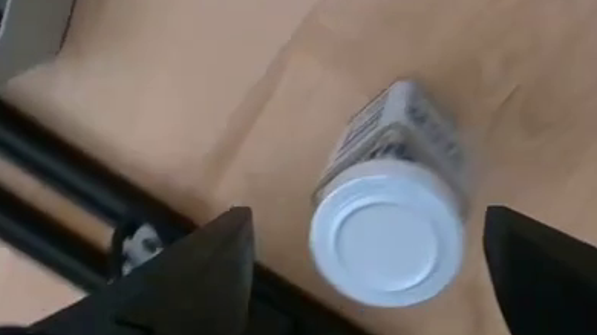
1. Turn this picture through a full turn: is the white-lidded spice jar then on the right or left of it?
right
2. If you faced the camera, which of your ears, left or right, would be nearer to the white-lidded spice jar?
left
